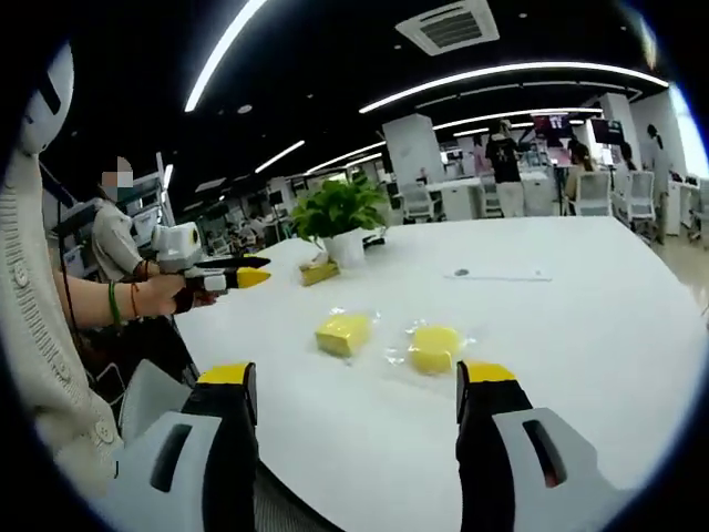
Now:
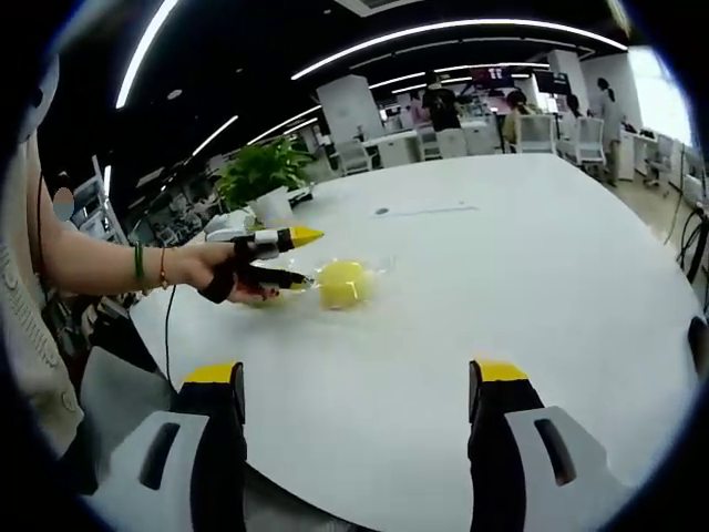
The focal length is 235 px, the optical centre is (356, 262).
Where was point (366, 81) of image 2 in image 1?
[430, 121]
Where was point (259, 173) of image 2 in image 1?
[340, 211]
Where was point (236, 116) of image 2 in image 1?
[303, 142]
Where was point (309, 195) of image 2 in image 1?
[381, 239]
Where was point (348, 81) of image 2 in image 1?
[413, 120]
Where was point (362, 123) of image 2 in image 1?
[425, 165]
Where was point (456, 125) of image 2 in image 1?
[517, 178]
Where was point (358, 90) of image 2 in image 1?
[422, 130]
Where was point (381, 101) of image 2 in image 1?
[443, 143]
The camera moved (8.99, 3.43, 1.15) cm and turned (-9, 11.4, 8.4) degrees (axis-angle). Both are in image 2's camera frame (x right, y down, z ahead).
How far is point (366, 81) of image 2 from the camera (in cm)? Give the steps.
In image 1: (430, 121)
Lens distortion: too large to triangulate
Depth ≈ 461.3 cm
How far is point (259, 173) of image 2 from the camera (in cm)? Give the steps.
In image 1: (340, 211)
Lens distortion: too large to triangulate
Depth ≈ 70.6 cm
